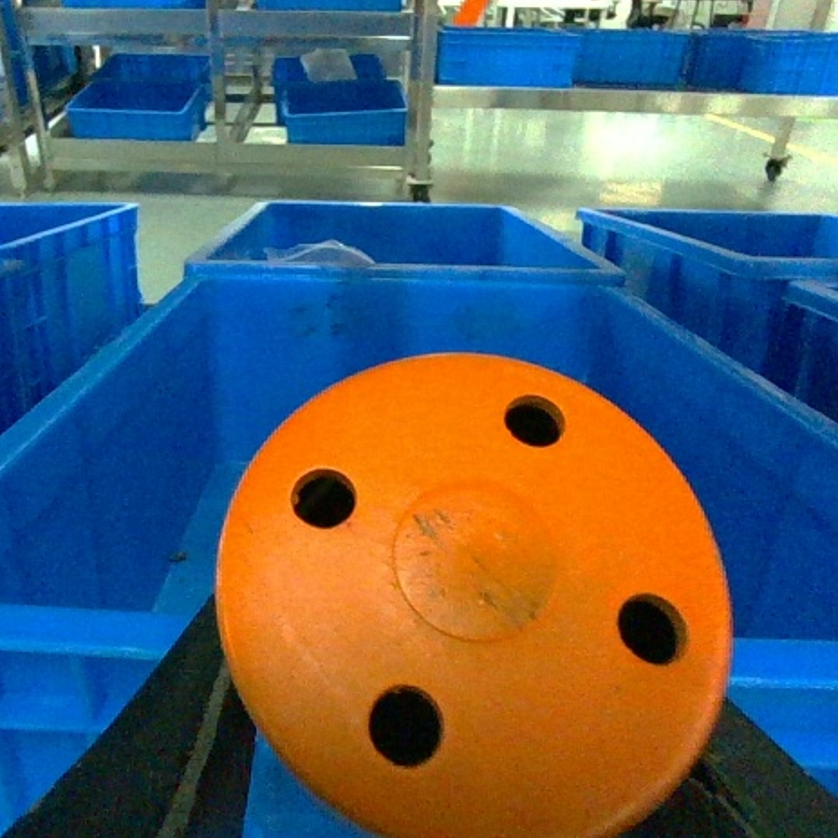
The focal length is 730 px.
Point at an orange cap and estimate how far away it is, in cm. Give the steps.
Location: (474, 595)
Edge pixels: (217, 595), (726, 595)
Apparent span = 726 - 217 = 509 px
Physical span ≈ 4.6 cm
Distance from the camera = focal length · physical span / apparent span = 730 · 4.6 / 509 = 6.6 cm
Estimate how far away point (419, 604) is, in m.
0.06
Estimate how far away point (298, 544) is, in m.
0.07
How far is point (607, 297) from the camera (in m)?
0.52
